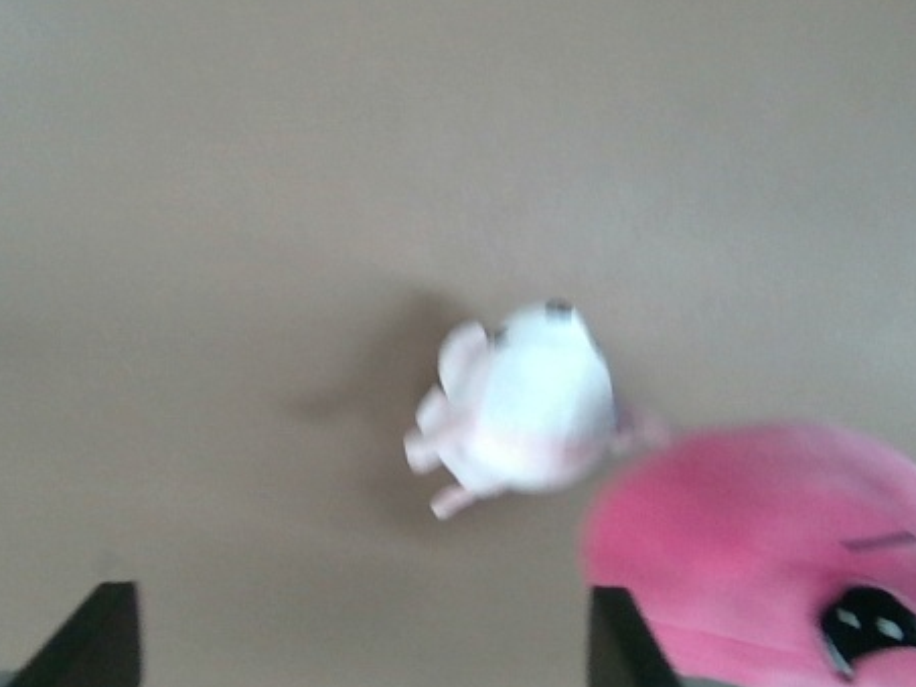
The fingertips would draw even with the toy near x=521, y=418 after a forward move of 13.0 inches.
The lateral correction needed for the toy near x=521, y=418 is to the right.
